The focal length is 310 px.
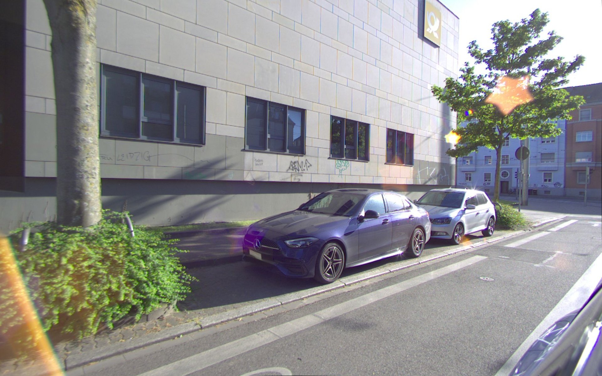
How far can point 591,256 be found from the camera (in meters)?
6.94

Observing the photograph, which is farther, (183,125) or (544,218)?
(544,218)

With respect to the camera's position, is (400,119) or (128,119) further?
(400,119)

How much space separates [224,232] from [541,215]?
1570 cm

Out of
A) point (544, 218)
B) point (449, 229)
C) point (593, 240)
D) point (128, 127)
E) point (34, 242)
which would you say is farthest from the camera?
point (544, 218)

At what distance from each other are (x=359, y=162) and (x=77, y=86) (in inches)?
444

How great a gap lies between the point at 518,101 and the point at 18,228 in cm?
1692

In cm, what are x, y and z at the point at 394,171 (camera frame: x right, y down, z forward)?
(478, -59, 1531)

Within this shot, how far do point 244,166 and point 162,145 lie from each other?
2.50 meters

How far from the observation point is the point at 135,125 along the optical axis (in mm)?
7848

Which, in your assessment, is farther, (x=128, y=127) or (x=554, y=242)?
(x=554, y=242)

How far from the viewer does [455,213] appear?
8.48 metres

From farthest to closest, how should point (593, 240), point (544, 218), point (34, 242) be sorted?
point (544, 218) > point (593, 240) > point (34, 242)

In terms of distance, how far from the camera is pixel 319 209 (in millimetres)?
5959

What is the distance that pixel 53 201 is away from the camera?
22.6 ft

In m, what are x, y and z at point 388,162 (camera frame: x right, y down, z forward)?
(4.41, -1.00, 14.97)

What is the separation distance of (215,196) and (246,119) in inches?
100

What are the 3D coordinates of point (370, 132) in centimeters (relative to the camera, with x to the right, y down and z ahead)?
(334, -226, 1407)

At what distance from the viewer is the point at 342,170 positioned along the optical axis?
12.8 meters

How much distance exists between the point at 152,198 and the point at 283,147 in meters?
4.61

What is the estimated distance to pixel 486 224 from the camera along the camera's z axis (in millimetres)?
9820

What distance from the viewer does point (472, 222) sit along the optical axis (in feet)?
29.5

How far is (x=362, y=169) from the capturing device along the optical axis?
13724 millimetres
